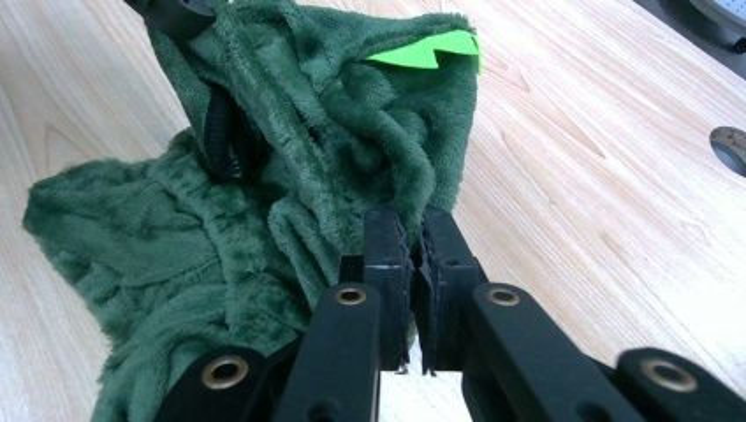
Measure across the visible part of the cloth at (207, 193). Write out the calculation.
Physical size ≈ 19.1 cm
Edges: (62, 274), (457, 55)
Size in the image = √((457 - 62)² + (274 - 55)²) = 452 px
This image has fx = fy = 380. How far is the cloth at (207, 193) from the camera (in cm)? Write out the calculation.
Depth = focal length · physical size / size in the image = 380 · 19.1 / 452 = 16.1 cm
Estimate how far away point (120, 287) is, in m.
0.166
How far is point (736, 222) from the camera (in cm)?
25.8
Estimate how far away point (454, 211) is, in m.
0.229
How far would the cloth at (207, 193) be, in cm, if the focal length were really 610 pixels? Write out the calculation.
Depth = focal length · physical size / size in the image = 610 · 19.1 / 452 = 25.8 cm
